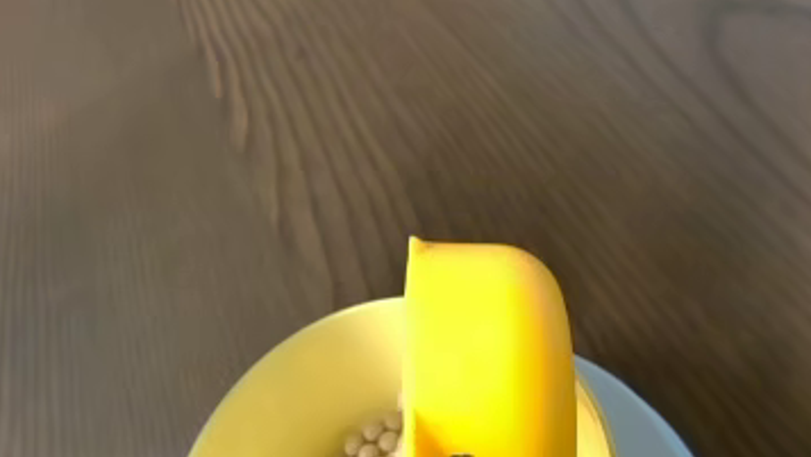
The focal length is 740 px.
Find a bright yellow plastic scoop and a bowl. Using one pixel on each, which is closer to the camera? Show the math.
Bright yellow plastic scoop: at (491, 353), depth ≈ 12.7 cm
Bowl: at (323, 383), depth ≈ 23.1 cm
Depths: 12.7 < 23.1
Closer: bright yellow plastic scoop
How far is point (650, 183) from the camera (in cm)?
32.0
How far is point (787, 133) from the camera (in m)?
0.312
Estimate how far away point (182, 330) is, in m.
0.358
